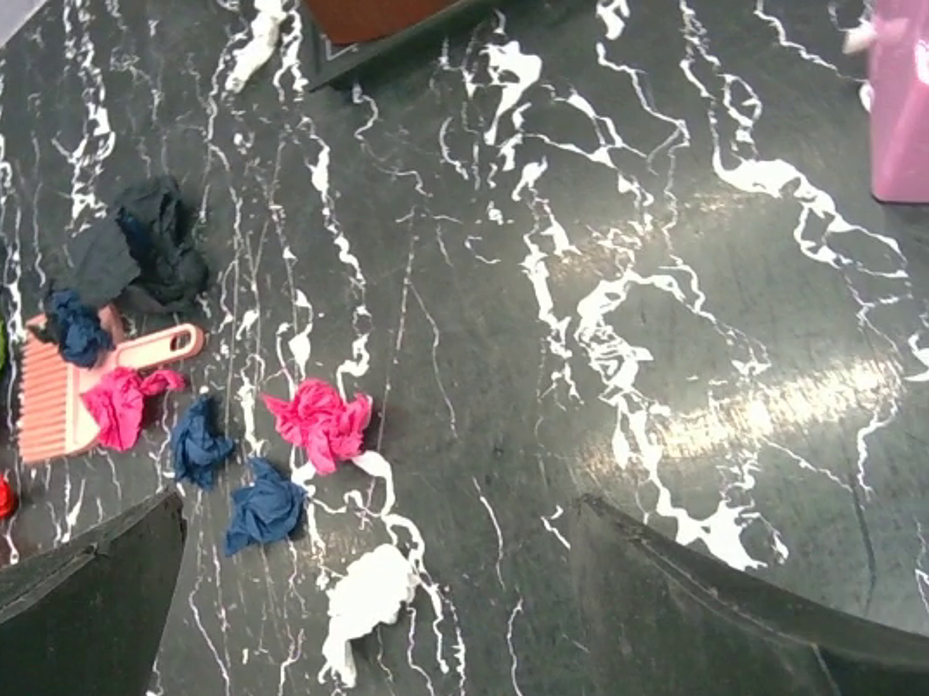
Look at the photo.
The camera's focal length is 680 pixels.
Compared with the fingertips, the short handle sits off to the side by 147 mm to the left.
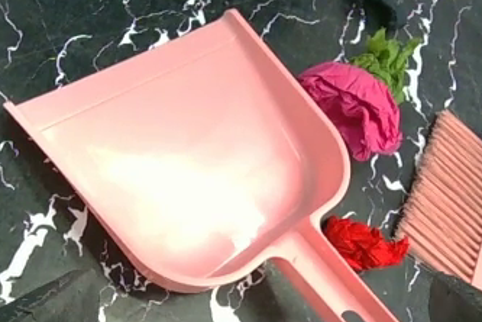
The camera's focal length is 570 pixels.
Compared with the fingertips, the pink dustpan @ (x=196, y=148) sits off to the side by 37 mm to the left.
